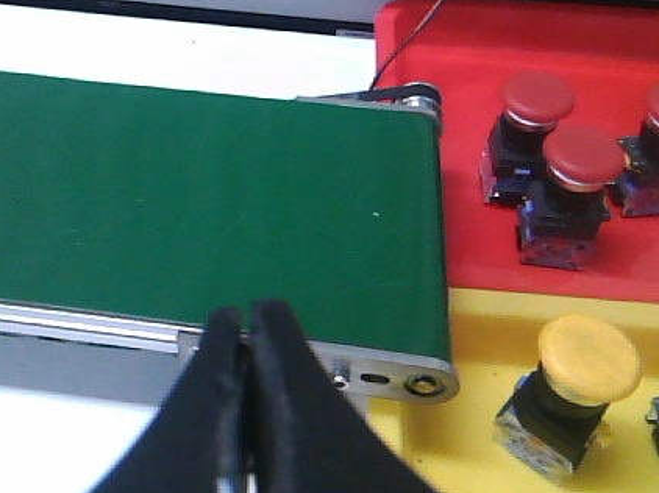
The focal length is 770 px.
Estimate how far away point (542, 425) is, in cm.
32.1
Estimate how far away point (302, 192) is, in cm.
36.8
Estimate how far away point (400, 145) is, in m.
0.392
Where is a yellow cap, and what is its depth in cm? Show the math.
Location: (592, 364)
Edge pixels: (575, 315), (604, 402)
Size in pixels = sqrt((604 - 575)^2 + (402 - 315)^2) = 92 px
Actual size ≈ 3.4 cm
Distance from the camera = focal length * actual size / size in pixels = 770 * 3.4 / 92 = 28.5 cm
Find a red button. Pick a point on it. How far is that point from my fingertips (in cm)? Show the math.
Where the fingertips would meet: pixel (261, 366), depth ≈ 11.7 cm
Red button: pixel (536, 95), depth ≈ 41.1 cm
Forward = object depth - fingertip depth = 41.1 - 11.7 = 29.4 cm
Right of the fingertips ≈ 15.4 cm
Down from the fingertips ≈ -6.4 cm
Total distance = sqrt(forward^2 + right^2 + down^2) = sqrt(29.4^2 + 15.4^2 + (-6.4)^2) = 33.8 cm
